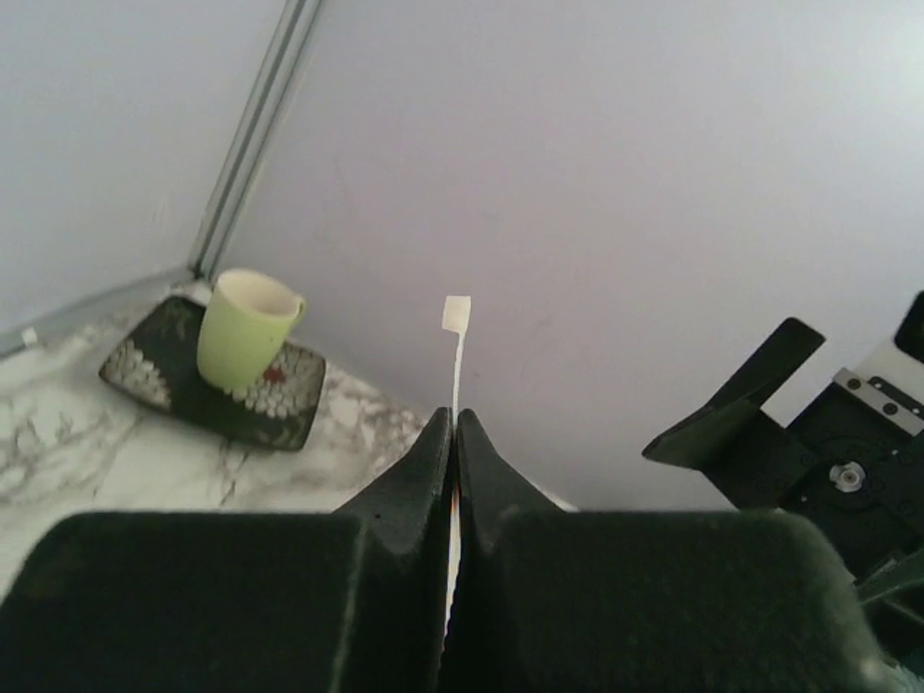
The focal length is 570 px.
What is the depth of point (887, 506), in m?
0.28
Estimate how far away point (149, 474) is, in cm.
46.2
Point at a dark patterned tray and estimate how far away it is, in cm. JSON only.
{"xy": [152, 367], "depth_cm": 54.9}
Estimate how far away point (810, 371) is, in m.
0.73
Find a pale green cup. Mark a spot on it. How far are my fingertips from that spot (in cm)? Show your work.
Where the fingertips would meet: at (437, 416), depth ≈ 15.0 cm
Pale green cup: at (251, 314), depth ≈ 52.5 cm
Forward = object depth − fingertip depth = 52.5 − 15.0 = 37.5 cm
Right of the fingertips ≈ -18.9 cm
Down from the fingertips ≈ -5.0 cm
Distance = √(forward² + right² + down²) = √(37.5² + (-18.9)² + (-5.0)²) = 42.3 cm
